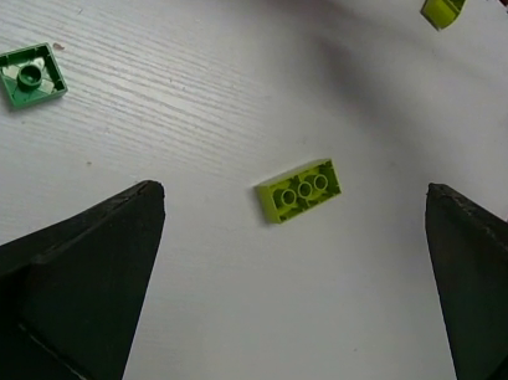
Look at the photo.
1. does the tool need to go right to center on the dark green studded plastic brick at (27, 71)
No
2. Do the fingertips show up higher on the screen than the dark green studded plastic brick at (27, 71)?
No.
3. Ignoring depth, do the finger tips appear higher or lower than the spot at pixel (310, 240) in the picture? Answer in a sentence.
In the picture, the finger tips appear higher than the spot at pixel (310, 240).
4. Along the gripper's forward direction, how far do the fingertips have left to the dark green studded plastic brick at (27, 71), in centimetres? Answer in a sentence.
Projected onto the approach axis, the distance from the fingertips to the dark green studded plastic brick at (27, 71) comes to 13.9 centimetres.
